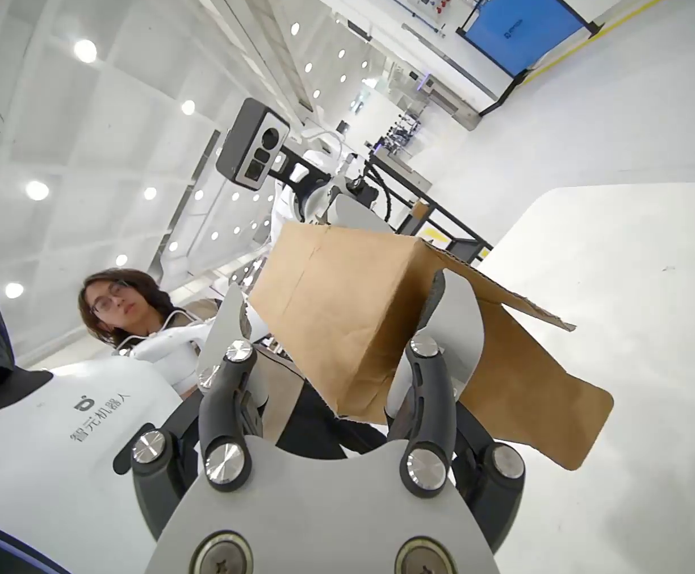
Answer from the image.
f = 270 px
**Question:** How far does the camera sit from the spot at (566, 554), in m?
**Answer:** 0.253

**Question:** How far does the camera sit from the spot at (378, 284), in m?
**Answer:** 0.129

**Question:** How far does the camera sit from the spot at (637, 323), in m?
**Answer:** 0.323

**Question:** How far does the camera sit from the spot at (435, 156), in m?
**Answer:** 4.100

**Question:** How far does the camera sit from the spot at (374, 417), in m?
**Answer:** 0.131

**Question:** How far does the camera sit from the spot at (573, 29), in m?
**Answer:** 2.162

